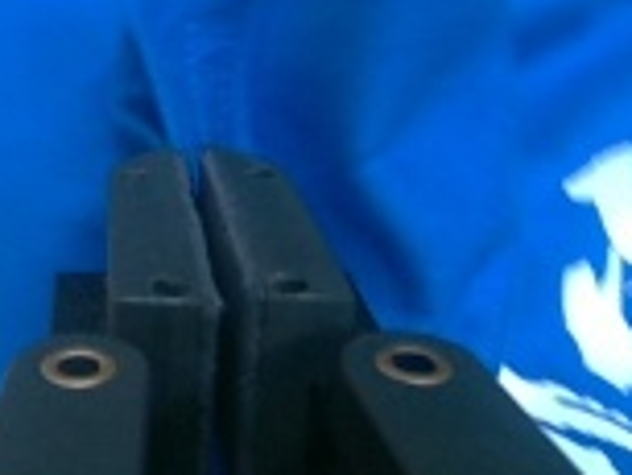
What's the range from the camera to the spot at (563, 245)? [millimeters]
169
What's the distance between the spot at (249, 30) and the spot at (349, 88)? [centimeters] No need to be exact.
2
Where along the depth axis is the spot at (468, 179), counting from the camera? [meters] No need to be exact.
0.16
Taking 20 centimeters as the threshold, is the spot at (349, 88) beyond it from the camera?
no
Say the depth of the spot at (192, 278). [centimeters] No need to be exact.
8
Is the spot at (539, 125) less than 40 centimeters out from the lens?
yes
